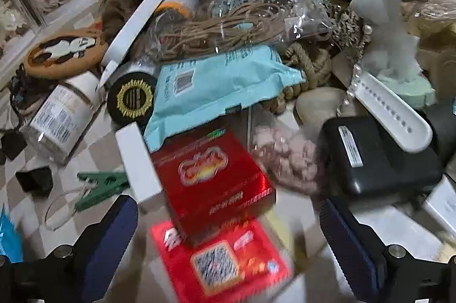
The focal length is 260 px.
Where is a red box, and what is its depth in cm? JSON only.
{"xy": [212, 181], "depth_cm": 14.3}
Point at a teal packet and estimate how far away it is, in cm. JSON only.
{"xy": [196, 91], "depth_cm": 15.9}
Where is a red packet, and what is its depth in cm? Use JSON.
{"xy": [214, 275], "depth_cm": 12.6}
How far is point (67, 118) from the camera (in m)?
0.182
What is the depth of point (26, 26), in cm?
37.4
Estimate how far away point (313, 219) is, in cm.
14.6
